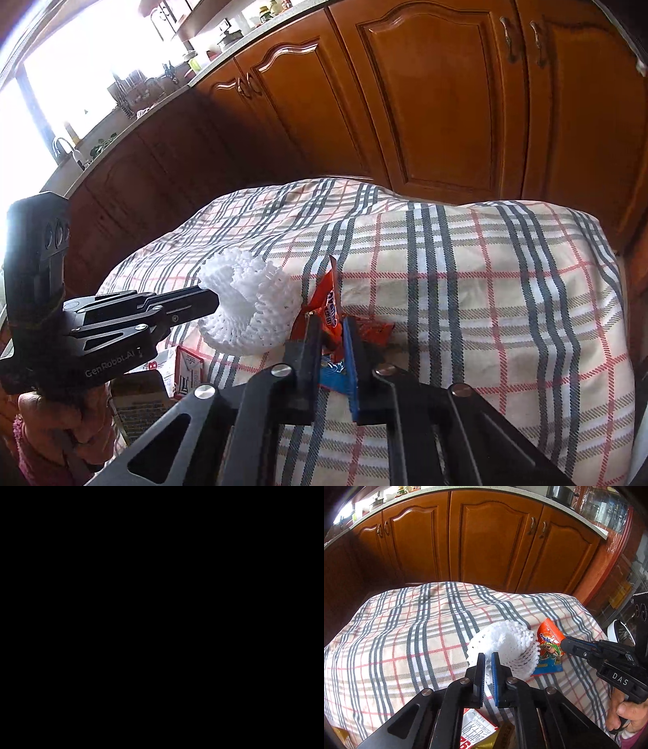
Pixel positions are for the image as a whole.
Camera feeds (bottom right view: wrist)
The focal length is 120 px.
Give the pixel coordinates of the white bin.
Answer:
(613, 629)

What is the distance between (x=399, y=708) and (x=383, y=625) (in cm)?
19.0

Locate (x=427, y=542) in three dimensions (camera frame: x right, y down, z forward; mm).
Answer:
(-340, -464, 535)

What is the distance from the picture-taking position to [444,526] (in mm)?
471

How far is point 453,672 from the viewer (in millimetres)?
146

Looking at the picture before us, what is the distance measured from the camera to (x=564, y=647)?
0.139m

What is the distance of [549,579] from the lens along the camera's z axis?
0.731 m

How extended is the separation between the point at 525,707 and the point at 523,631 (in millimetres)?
102

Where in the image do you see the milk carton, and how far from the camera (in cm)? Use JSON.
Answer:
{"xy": [475, 732], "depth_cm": 8.9}

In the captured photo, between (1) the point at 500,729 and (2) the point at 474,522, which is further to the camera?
(2) the point at 474,522

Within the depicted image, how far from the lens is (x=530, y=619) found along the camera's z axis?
0.687 ft

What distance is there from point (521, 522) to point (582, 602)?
0.690 m

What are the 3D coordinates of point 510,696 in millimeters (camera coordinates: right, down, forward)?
(14, 44, 68)

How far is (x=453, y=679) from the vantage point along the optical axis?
142mm

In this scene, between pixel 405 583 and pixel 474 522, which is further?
pixel 405 583

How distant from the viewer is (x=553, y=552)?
1.867 feet

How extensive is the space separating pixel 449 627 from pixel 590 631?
0.292 m

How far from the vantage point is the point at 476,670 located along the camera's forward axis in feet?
0.299

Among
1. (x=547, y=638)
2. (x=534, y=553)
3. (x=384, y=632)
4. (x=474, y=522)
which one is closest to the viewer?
(x=547, y=638)
